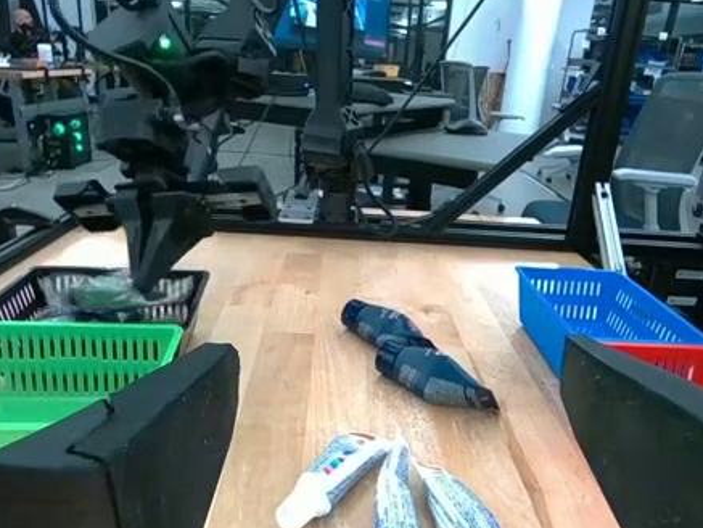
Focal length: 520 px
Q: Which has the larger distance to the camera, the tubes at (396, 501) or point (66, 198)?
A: Farther: point (66, 198)
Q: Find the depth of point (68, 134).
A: Around 347.9 cm.
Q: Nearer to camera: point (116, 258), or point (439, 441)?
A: The nearer one is point (439, 441).
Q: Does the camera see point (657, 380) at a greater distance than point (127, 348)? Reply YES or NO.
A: NO
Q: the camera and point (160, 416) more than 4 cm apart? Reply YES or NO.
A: YES
